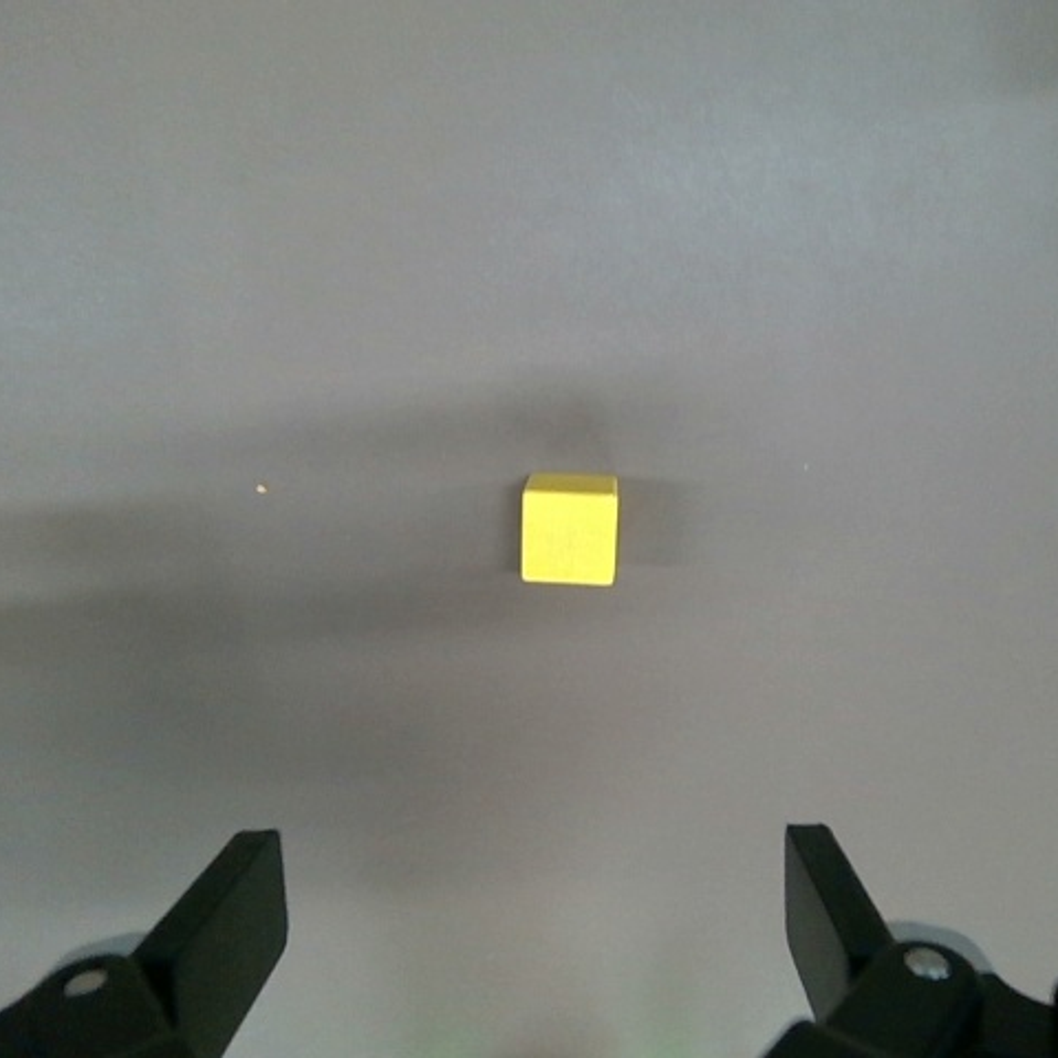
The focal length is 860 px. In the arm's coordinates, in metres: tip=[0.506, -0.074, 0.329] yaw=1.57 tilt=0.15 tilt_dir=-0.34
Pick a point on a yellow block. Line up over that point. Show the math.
Yellow block: pixel (569, 508)
Going straight down, the gripper lands at: (594, 502)
Error right in the image ≈ -0.012 m
Error up in the image ≈ -0.003 m
Image right, in the arm's axes = (cos(yaw), sin(yaw)) = (cos(1.57), sin(1.57)) = (0.001, 1.000)
Image up, in the arm's axes = (-sin(yaw), cos(yaw)) = (-1.000, 0.001)
Move = error right · image right + error up · image up = -0.012 · (0.001, 1.000) + (-0.003) · (-1.000, 0.001) = (0.003, -0.012) m
Goal = tip + move = (0.506, -0.074) + (0.003, -0.012) = (0.509, -0.086) m
Length of the move = √(0.003² + (-0.012)²) = 0.012 m
Already lined up (within 0.02 m)? 0.012 < 0.02, so yes
